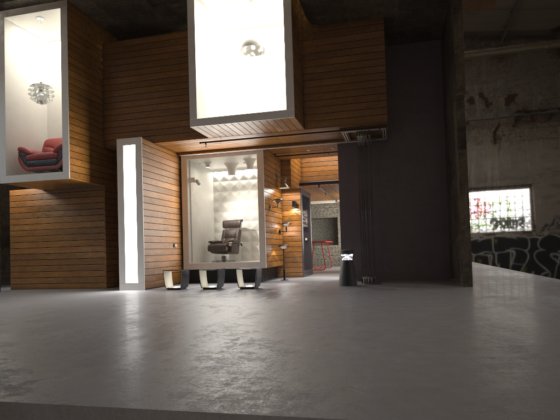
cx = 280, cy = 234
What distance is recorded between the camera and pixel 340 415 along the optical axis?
6.74ft

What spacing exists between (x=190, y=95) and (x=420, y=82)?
4901mm

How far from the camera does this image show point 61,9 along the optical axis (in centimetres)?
951

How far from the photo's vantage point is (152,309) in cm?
619

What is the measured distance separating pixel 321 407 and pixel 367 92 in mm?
7986

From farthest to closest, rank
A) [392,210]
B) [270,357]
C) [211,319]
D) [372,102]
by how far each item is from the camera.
[392,210], [372,102], [211,319], [270,357]

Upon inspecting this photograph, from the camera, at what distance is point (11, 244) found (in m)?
11.0

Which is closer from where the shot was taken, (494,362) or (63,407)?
(63,407)

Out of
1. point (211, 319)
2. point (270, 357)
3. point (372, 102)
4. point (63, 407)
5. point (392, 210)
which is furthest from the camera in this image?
point (392, 210)

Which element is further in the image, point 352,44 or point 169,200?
point 169,200

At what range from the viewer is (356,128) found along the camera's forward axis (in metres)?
9.33

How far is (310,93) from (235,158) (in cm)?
274

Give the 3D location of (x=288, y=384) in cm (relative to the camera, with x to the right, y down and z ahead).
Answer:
(4, 79, 257)

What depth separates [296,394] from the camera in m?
2.38

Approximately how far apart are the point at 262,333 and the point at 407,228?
6900 mm

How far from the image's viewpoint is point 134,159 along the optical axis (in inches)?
386

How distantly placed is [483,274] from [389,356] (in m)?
9.29

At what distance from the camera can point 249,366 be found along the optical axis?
298cm

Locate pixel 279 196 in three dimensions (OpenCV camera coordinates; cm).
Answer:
(-2, -96, 1238)

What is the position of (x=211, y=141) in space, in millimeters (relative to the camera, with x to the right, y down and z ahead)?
(-1421, -1911, 10026)

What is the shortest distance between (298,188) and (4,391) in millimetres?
10340

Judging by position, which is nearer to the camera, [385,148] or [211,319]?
[211,319]

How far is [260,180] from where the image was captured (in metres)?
11.0
